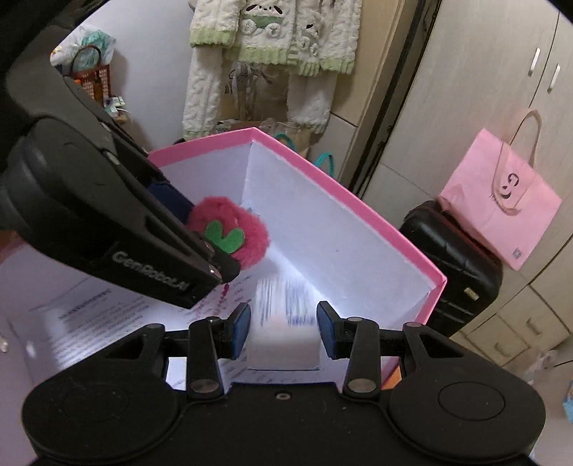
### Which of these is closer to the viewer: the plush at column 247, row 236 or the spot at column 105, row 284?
the plush at column 247, row 236

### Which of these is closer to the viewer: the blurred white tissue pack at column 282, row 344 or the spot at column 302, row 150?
the blurred white tissue pack at column 282, row 344

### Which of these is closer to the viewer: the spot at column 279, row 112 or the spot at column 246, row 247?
the spot at column 246, row 247

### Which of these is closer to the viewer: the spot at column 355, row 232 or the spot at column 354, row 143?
the spot at column 355, row 232

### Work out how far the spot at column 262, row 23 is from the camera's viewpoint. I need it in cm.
approx. 55.1 centimetres

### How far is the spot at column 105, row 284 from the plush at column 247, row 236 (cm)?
approx. 15.6 centimetres

